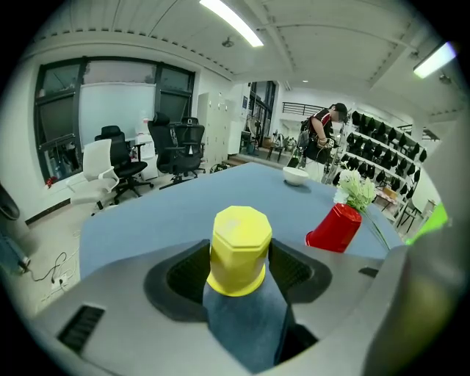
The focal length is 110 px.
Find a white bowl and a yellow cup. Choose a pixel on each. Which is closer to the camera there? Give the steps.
White bowl: at (294, 176), depth ≈ 35.8 cm
Yellow cup: at (242, 233), depth ≈ 9.5 cm
Comparison: 9.5 < 35.8
Answer: yellow cup
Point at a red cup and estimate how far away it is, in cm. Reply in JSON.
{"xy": [336, 230], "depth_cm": 11.5}
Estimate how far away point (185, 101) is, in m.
2.375
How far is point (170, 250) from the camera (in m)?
0.071
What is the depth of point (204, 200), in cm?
24.1
